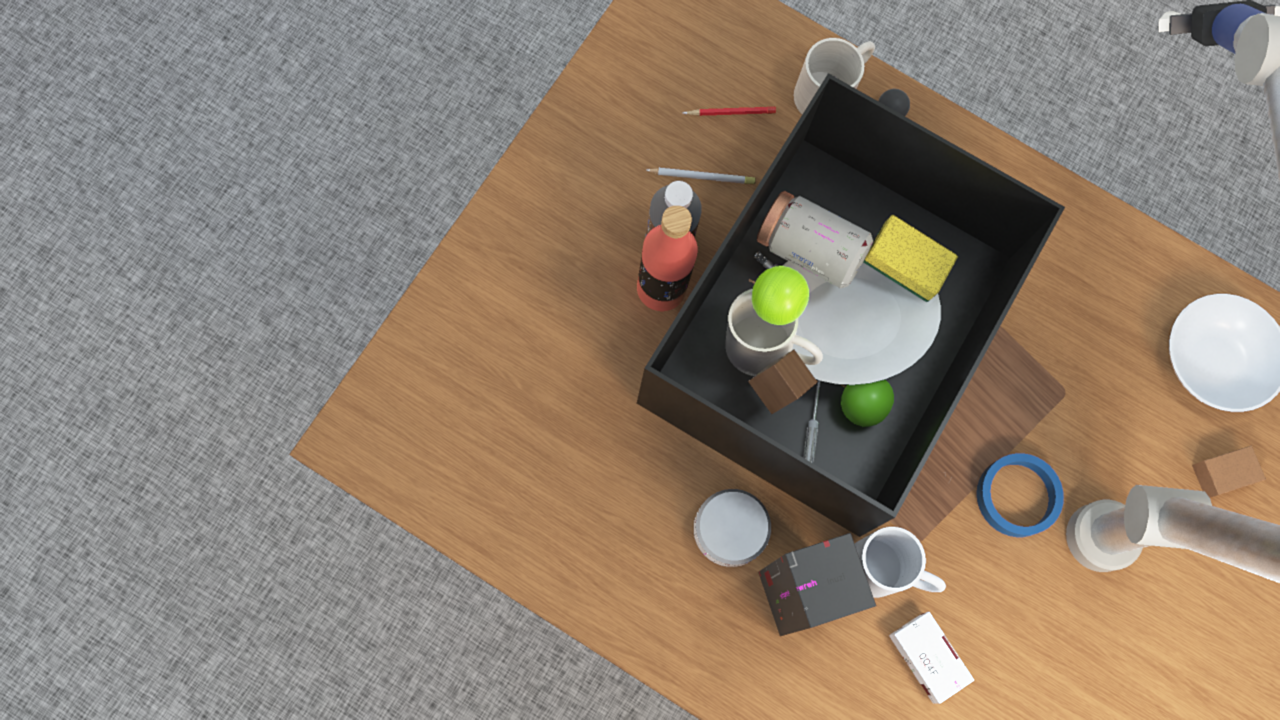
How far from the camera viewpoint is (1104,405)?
1545 mm

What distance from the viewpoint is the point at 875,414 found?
1.471 m

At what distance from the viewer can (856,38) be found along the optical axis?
2621mm

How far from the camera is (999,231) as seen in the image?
5.052 ft

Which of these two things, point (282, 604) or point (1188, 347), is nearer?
point (1188, 347)

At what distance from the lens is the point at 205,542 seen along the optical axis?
7.562ft

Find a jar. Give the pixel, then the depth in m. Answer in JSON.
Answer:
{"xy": [814, 239], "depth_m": 1.449}

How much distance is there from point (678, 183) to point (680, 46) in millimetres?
284

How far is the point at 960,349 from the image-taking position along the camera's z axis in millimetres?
1540

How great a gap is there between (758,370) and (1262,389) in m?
0.609

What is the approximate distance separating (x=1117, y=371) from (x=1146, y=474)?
0.127 m

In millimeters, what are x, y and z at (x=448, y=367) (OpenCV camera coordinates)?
(-224, 9, 1516)

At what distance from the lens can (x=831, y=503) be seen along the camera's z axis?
1.422 meters

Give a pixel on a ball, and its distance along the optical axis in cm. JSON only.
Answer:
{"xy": [896, 100], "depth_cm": 158.8}

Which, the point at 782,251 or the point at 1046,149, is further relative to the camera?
the point at 1046,149

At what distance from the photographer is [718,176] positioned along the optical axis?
158.4 centimetres

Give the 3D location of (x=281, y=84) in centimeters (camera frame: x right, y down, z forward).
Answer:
(-70.1, -53.8, 253.2)

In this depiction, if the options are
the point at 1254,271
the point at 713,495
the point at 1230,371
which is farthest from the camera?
the point at 1254,271

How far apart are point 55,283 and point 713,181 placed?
4.709ft
